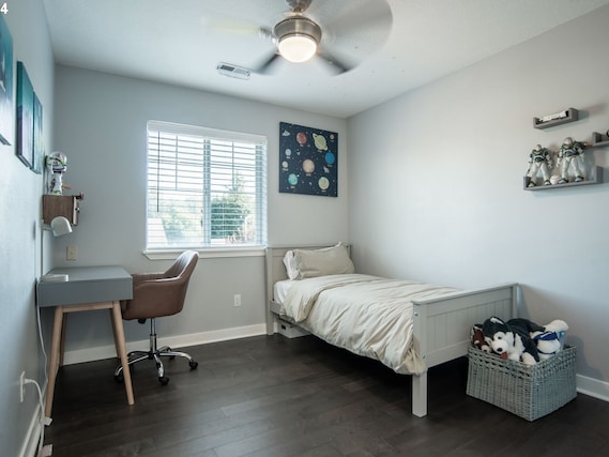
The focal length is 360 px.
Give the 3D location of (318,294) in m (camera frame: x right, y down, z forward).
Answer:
(0.12, 0.58, 3.11)

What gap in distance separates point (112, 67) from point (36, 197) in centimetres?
160

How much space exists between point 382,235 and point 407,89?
1586 millimetres

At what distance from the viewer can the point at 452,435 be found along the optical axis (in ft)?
6.39

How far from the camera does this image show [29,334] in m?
1.77

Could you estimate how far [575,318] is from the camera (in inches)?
98.2

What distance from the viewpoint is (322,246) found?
4.32 m

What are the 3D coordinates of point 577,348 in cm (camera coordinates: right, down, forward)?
(189, 83, 247)

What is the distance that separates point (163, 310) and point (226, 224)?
1287 mm

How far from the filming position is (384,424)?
2060mm

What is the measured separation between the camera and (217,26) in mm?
2065

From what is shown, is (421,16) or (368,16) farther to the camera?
(421,16)

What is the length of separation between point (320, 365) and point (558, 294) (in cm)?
186

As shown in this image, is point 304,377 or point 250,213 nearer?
point 304,377

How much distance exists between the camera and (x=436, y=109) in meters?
3.46

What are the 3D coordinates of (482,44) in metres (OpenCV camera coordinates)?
(1.38, -1.44, 2.78)

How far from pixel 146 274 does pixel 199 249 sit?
584 millimetres

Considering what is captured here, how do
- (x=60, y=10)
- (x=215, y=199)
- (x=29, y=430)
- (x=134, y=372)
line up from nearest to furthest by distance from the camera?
1. (x=29, y=430)
2. (x=60, y=10)
3. (x=134, y=372)
4. (x=215, y=199)

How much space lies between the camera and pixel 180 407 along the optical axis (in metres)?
2.25

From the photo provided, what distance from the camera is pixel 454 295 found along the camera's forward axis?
234cm

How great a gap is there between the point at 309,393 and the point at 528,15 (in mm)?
2969

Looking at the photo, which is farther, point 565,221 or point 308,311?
point 308,311

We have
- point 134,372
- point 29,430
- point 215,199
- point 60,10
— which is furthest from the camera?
point 215,199
